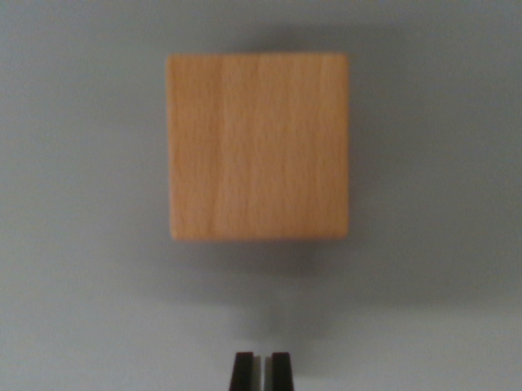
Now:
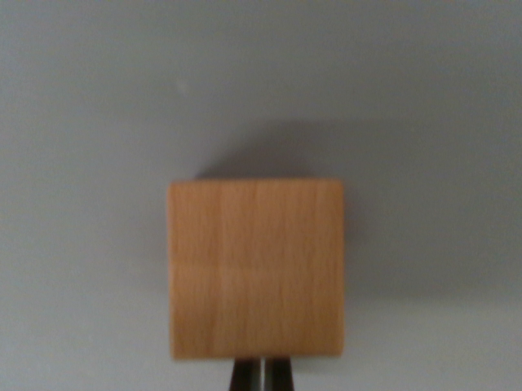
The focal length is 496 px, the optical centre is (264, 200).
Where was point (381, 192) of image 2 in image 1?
[386, 99]
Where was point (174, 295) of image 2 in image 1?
[175, 171]
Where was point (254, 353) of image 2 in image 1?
[256, 231]
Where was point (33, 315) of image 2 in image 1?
[33, 222]
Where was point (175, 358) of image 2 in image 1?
[177, 236]
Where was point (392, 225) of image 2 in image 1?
[397, 133]
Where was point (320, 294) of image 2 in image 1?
[323, 172]
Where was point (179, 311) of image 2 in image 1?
[179, 188]
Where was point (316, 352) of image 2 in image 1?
[319, 231]
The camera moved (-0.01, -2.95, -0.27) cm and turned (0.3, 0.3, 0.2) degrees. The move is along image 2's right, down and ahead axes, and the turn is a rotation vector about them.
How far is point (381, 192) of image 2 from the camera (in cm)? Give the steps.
In image 1: (386, 99)
Lens distortion: small
Corrected for the turn = (386, 99) rotated by (-0.3, -0.3, -0.2) degrees = (383, 101)
Disparity in y = 101 - 192 = -91 px
Pixels from centre = 101 - 200 = -99 px
Depth = (focal length * move down - pixels from centre * move ahead) / disparity = (496 * (-2.95) - (-99) * (-0.27)) / (-91) = (-1463.2 - 26.73) / (-91) = -1489.93 / (-91) = 16.4 cm
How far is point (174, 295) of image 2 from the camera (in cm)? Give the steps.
In image 1: (175, 171)
Lens distortion: small
Corrected for the turn = (175, 171) rotated by (-0.3, -0.3, -0.2) degrees = (172, 174)
Disparity in y = 174 - 295 = -121 px
Pixels from centre = 174 - 200 = -26 px
Depth = (focal length * move down - pixels from centre * move ahead) / disparity = (496 * (-2.95) - (-26) * (-0.27)) / (-121) = (-1463.2 - 7.02) / (-121) = -1470.22 / (-121) = 12.2 cm
